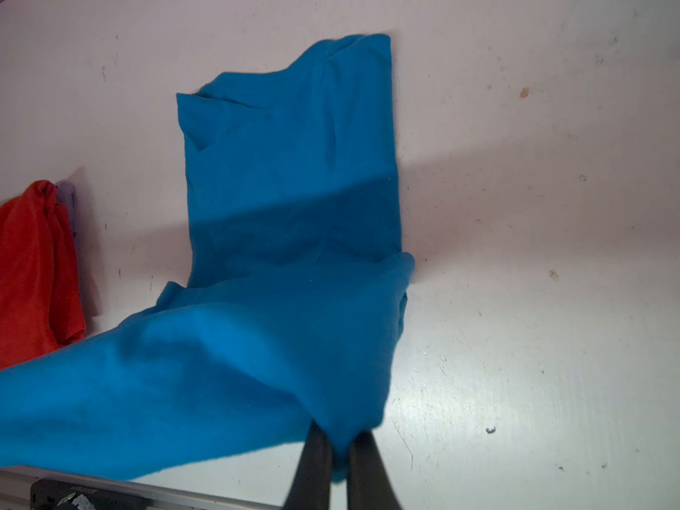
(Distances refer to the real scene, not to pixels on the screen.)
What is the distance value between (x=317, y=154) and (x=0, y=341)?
43.8cm

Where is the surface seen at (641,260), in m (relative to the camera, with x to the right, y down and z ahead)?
(0.211, 0.003, 0.204)

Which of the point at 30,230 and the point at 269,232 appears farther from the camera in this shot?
the point at 30,230

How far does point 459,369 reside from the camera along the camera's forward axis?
0.237 m

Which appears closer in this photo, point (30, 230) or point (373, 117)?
point (373, 117)

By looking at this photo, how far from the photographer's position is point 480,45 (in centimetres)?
24.2

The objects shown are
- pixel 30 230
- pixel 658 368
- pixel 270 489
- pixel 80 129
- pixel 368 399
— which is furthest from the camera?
pixel 80 129

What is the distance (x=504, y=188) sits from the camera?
23.2cm

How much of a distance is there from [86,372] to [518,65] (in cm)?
33.9

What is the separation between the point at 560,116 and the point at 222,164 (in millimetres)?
313

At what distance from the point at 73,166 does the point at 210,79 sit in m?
0.255

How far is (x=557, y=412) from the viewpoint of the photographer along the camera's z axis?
21.5 cm

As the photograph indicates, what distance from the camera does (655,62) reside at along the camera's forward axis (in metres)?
0.206

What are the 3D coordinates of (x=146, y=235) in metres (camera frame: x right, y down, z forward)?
(-0.242, -0.023, 0.353)

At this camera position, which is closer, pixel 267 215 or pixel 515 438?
pixel 515 438

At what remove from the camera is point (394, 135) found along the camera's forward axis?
0.261 meters

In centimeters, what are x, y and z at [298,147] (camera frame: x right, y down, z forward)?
(-4.2, -10.0, 28.4)

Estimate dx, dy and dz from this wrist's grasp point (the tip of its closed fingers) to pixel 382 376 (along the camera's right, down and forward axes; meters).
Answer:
(0.017, -0.012, 0.002)

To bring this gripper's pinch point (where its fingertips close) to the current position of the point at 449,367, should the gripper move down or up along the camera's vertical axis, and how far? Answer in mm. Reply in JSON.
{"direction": "down", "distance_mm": 38}

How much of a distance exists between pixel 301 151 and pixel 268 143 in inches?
1.60

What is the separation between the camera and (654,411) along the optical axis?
19.8 cm

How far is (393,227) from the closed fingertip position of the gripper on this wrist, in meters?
0.182

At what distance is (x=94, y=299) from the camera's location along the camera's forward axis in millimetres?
377

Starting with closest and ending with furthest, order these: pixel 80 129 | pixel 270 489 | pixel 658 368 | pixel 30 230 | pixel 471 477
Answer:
pixel 658 368, pixel 471 477, pixel 270 489, pixel 30 230, pixel 80 129

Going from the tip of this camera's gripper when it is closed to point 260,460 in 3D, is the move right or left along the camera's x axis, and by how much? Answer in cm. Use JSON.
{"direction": "left", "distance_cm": 7.8}

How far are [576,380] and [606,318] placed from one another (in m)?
0.047

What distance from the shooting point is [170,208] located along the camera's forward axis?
0.342m
